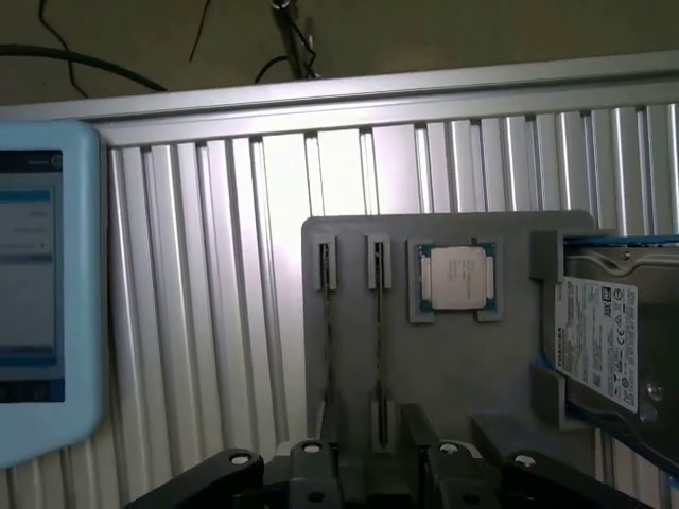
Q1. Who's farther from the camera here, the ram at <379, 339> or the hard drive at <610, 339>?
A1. ram

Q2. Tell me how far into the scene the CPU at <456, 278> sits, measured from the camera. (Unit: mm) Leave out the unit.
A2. 282

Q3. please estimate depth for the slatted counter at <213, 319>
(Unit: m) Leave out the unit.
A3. 0.308

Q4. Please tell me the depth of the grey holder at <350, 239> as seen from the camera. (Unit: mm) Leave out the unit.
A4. 295

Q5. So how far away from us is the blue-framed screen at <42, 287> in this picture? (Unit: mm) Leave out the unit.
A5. 272

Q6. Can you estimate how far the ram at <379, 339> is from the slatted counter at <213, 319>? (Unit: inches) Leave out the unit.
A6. 4.8

